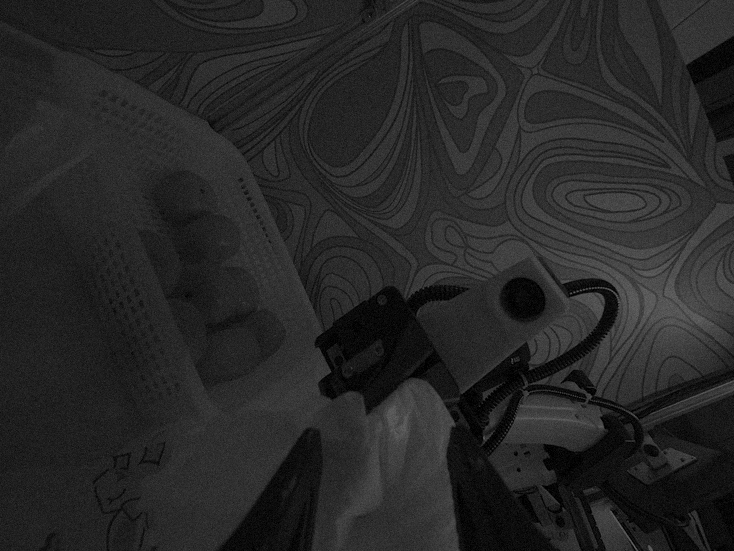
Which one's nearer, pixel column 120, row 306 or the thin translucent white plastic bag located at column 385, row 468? Pretty sure it's the thin translucent white plastic bag located at column 385, row 468.
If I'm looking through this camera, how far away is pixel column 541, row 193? I'd estimate 65.4 cm.
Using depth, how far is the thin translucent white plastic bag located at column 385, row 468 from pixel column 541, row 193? It comes to 70.0 cm.
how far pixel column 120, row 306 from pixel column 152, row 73 Close to 48.3 cm.
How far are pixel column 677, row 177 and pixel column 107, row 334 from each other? Close to 97.9 cm.
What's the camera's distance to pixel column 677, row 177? I'd estimate 60.7 cm.
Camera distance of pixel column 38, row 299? Roughly 27.9 cm.
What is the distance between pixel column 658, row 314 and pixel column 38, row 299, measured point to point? Best guess: 100.4 cm.
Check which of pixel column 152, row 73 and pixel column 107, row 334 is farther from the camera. Pixel column 152, row 73 is farther.
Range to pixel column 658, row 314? Its depth is about 65.0 cm.
